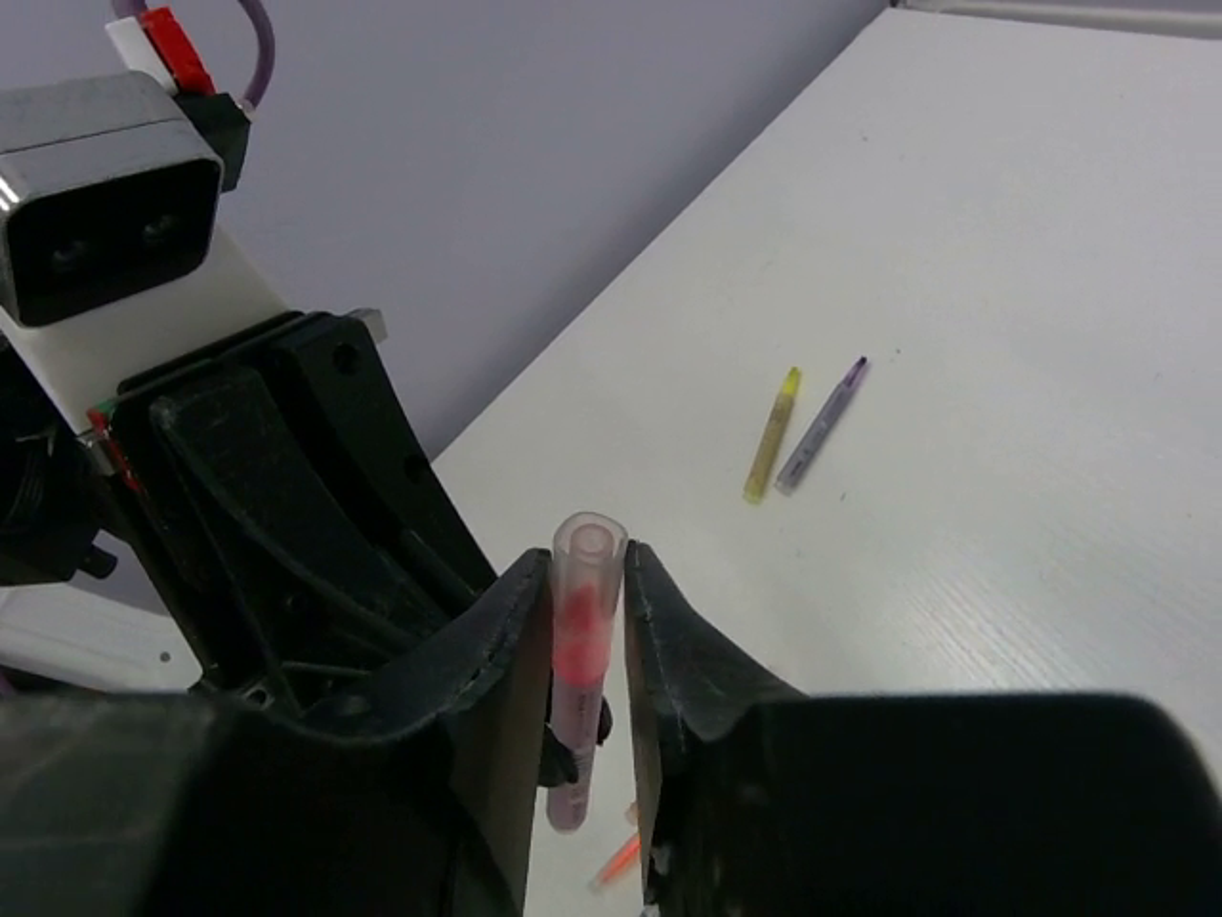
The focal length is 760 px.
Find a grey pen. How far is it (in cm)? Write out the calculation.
Pixel: (799, 463)
Endpoints: (781, 490), (866, 358)
Apparent size = √((866 - 781)² + (490 - 358)²) = 157 px
Actual size ≈ 10.3 cm
Distance from the camera = focal length × actual size / apparent size = 760 × 10.3 / 157 = 49.9 cm
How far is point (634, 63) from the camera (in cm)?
67.5
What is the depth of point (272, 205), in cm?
64.1
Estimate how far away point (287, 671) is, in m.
0.187
